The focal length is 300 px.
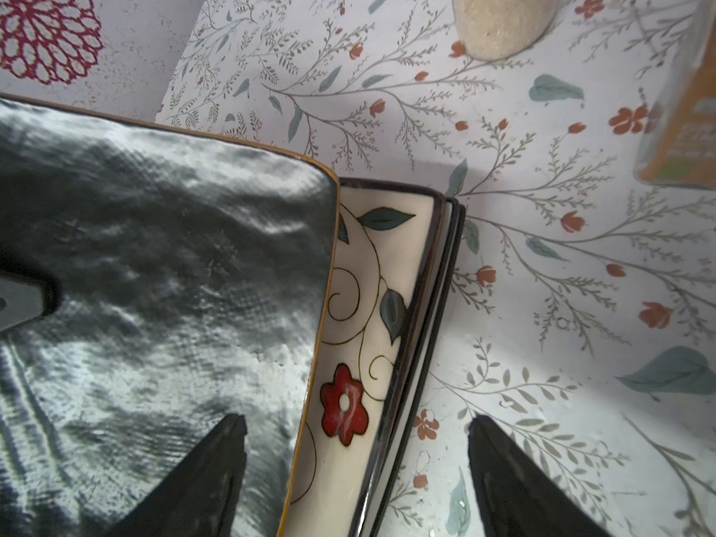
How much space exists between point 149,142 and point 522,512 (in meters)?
0.191

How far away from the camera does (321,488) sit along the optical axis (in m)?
0.170

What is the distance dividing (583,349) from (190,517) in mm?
178

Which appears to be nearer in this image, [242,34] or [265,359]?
[265,359]

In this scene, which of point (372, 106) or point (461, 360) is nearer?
point (461, 360)

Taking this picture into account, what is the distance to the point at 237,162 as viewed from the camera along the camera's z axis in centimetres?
14.5

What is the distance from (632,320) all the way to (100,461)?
28.5 cm

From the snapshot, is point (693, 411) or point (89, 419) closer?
point (693, 411)

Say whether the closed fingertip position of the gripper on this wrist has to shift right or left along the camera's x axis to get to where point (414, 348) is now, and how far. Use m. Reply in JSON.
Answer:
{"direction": "right", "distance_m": 0.031}

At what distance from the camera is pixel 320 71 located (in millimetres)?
309

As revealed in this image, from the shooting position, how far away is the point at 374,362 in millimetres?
166

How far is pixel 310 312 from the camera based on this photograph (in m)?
0.146

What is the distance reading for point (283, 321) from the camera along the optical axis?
14.8 centimetres

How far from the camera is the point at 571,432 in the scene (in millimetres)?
152

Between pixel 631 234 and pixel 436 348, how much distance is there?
0.118 metres

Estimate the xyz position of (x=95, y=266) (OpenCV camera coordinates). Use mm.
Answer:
(-135, -1, 154)

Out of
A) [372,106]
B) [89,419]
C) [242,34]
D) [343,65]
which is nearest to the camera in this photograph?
[89,419]

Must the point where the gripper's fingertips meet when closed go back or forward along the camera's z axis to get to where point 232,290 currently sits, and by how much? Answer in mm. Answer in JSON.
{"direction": "forward", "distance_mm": 55}

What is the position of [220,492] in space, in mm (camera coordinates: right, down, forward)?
(-37, 56, 81)

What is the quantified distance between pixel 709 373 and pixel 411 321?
130mm

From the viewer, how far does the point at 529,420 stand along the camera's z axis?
16.2 centimetres

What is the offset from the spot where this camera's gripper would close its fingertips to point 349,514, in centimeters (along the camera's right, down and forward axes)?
(-0.3, 6.7, 5.8)

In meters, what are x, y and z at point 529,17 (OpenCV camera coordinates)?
(0.107, -0.146, 0.183)

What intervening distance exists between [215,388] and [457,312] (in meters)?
0.143

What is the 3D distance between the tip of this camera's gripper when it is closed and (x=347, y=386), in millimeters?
82

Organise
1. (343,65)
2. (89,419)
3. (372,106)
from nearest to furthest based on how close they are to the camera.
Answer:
(89,419)
(372,106)
(343,65)

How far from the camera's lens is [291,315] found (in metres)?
0.147
